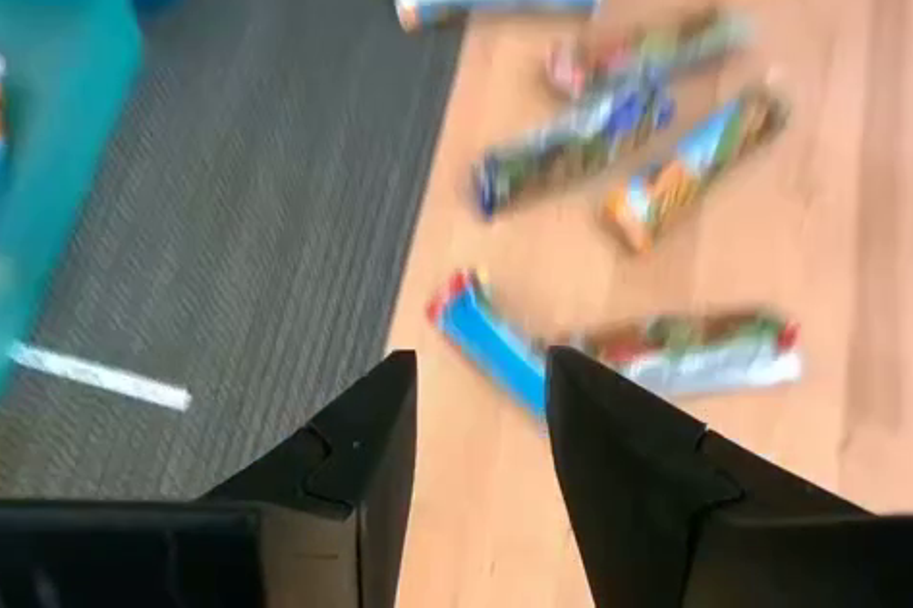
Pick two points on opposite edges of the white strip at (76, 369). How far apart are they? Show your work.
Real size ≈ 9.8 cm
Edges: (13, 351), (189, 401)
Apparent size = √((189 − 13)² + (401 − 351)²) = 183 px
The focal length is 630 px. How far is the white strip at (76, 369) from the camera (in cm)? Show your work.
Distance from the camera = focal length × real size ÷ apparent size = 630 × 9.8 ÷ 183 = 33.7 cm
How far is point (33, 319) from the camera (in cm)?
33.5
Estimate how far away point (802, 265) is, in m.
0.368
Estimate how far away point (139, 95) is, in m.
0.372
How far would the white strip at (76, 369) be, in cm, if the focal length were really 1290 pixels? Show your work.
Distance from the camera = focal length × real size ÷ apparent size = 1290 × 9.8 ÷ 183 = 69.1 cm
